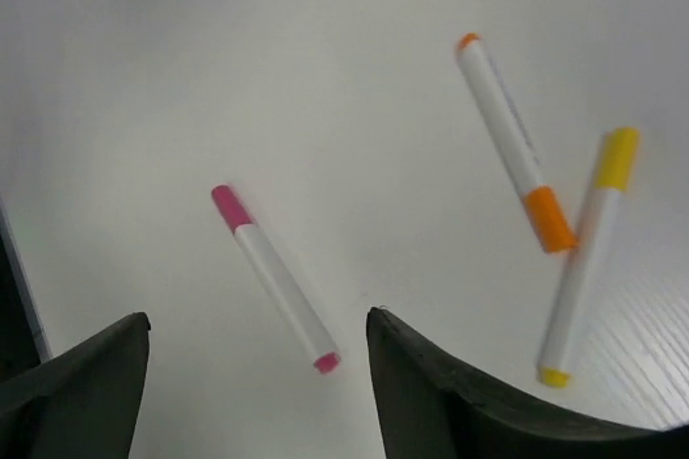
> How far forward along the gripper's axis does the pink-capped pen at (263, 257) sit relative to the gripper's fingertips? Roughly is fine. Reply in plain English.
About 10 cm, forward only.
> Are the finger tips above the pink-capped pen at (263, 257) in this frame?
No.
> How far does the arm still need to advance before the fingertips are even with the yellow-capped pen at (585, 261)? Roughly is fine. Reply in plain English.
Roughly 6 cm.
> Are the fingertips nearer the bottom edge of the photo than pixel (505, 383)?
No.
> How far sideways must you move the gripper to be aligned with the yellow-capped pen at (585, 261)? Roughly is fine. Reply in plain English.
It comes to 14 cm right.
